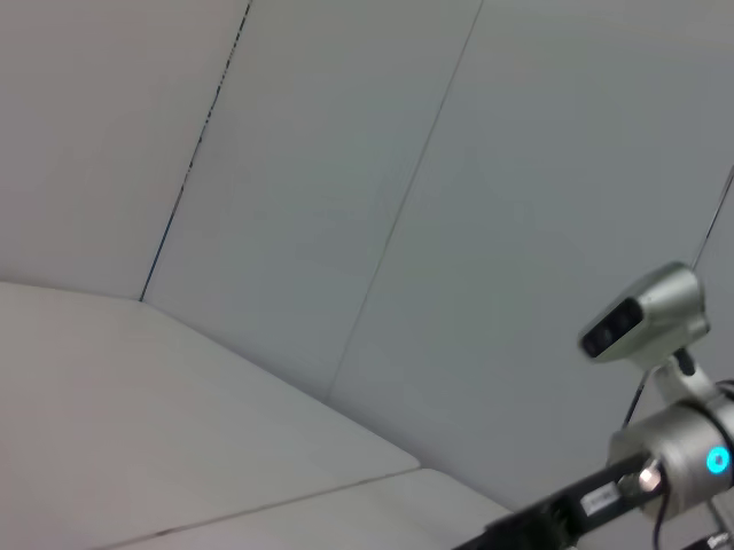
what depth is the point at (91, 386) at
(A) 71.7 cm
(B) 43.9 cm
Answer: A
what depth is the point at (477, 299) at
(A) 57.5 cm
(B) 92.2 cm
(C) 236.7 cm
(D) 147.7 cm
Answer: B
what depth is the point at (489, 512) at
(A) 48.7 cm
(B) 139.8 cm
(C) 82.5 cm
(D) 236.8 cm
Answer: C
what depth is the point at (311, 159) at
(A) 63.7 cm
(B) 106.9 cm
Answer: B
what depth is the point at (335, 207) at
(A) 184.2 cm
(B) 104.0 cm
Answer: B
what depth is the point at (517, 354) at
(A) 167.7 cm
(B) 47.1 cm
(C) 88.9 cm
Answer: C
